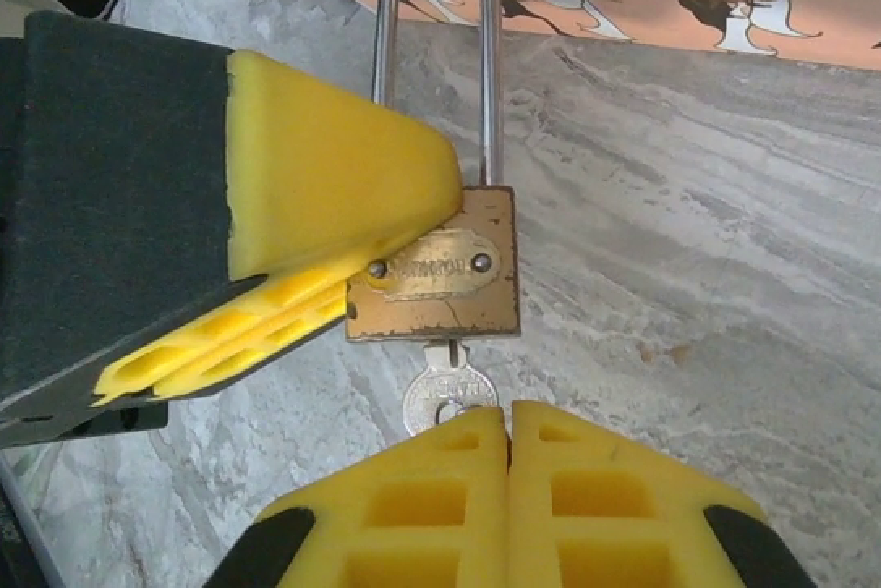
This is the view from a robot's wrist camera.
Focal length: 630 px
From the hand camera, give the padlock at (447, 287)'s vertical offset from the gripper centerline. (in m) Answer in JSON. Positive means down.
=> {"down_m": -0.019}
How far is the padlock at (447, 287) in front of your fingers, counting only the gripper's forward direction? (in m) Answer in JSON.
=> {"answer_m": 0.011}
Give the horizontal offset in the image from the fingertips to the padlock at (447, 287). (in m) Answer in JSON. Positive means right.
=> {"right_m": -0.009}
